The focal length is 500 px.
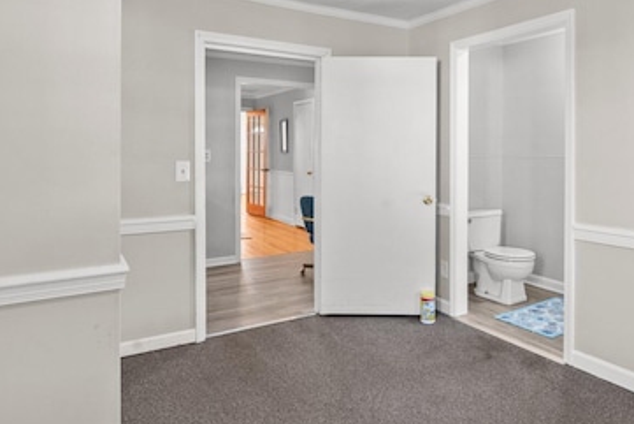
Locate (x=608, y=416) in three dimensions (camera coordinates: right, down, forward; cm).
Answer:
(141, 97, 238)

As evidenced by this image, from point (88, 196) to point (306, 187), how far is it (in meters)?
6.10

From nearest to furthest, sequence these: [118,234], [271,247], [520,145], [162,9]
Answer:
1. [118,234]
2. [162,9]
3. [520,145]
4. [271,247]

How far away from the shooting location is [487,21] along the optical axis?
3284mm

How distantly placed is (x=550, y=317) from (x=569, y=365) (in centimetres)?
86

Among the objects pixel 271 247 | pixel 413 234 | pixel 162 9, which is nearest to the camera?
pixel 162 9

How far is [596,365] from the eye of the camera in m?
2.77

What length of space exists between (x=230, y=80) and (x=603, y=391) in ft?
15.3

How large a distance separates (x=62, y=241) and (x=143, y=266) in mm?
1410

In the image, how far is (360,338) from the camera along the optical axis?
11.5 ft

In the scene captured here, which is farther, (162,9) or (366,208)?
(366,208)

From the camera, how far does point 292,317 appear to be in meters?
3.98

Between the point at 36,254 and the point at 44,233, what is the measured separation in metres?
0.08

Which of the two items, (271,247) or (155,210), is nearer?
(155,210)

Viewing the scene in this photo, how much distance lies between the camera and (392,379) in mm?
2885

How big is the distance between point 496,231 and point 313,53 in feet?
8.02

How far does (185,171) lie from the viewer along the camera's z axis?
133 inches

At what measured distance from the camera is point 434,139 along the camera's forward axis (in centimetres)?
374

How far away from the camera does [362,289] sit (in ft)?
12.8

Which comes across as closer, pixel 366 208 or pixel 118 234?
pixel 118 234

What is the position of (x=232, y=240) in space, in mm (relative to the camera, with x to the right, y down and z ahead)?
(-937, 291, 6017)

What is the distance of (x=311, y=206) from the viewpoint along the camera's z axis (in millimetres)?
5627

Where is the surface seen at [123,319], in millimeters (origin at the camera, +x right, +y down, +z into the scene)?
(-1152, 628, 3325)
